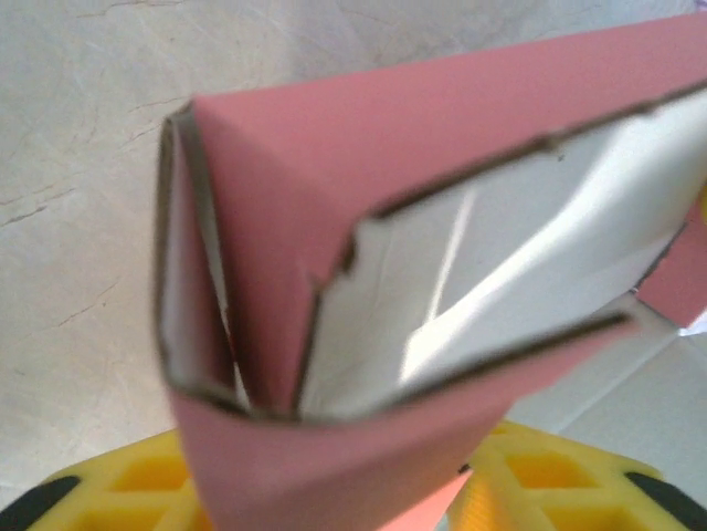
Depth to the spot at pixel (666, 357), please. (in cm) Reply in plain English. From the lens, the spot at pixel (666, 357) is about 20.0 centimetres away.
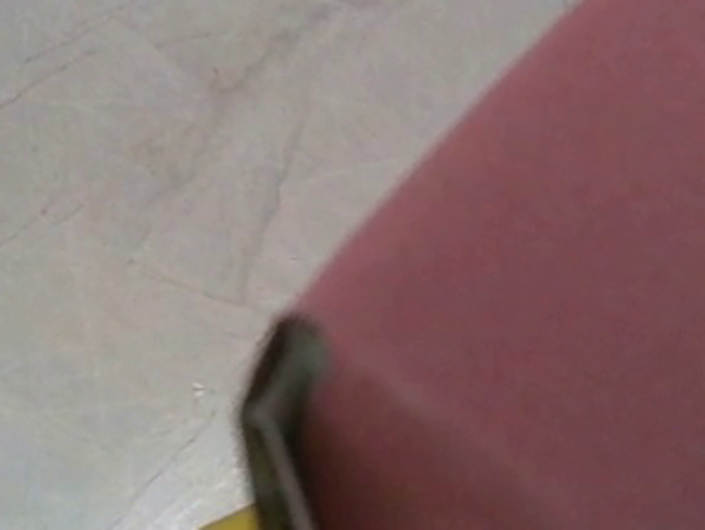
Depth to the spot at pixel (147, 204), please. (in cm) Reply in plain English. From the lens, the spot at pixel (147, 204) is about 29.5 centimetres away.
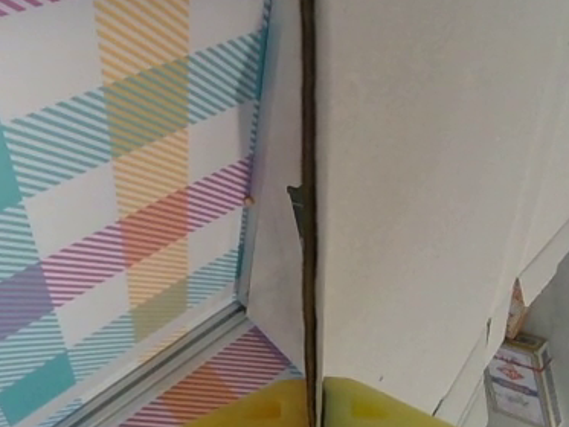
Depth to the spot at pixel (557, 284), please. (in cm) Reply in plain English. From the lens, the spot at pixel (557, 284) is about 45.7 centimetres away.
